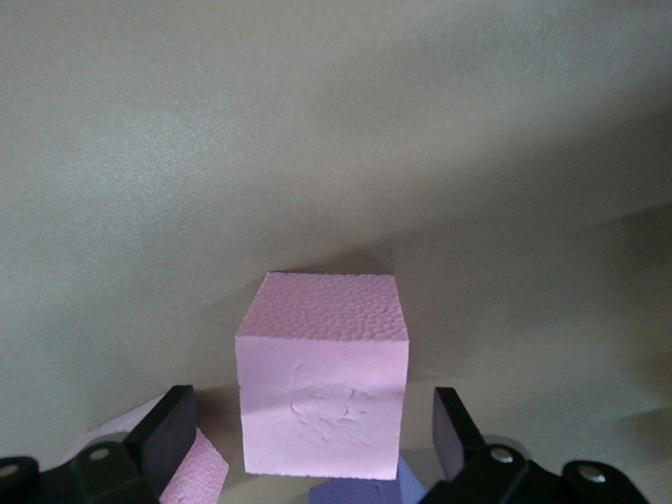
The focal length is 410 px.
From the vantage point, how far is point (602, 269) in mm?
189

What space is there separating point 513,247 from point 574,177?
0.039 metres

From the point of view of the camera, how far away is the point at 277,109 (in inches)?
6.77

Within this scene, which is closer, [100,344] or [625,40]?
[625,40]

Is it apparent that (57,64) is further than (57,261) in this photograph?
No

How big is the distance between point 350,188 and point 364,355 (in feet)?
0.251

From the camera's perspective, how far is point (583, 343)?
202 millimetres

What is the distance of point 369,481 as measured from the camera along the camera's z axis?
22.0cm

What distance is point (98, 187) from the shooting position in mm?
186

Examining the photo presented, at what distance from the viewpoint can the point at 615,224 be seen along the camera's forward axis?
0.182 metres

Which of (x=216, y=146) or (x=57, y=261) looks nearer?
(x=216, y=146)

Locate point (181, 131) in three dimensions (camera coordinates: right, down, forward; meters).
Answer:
(-0.069, -0.054, 0.176)

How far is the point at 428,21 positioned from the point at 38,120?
0.172 m

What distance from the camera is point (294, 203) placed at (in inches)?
7.27

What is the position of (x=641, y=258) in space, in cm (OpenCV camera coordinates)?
(14.0, 0.1, 18.7)

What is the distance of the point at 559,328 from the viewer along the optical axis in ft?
0.656

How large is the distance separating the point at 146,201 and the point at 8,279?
8.7cm

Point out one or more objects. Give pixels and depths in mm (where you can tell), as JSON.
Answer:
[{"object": "upright pink block", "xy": [322, 383], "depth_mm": 144}, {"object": "purple block", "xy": [362, 491]}]
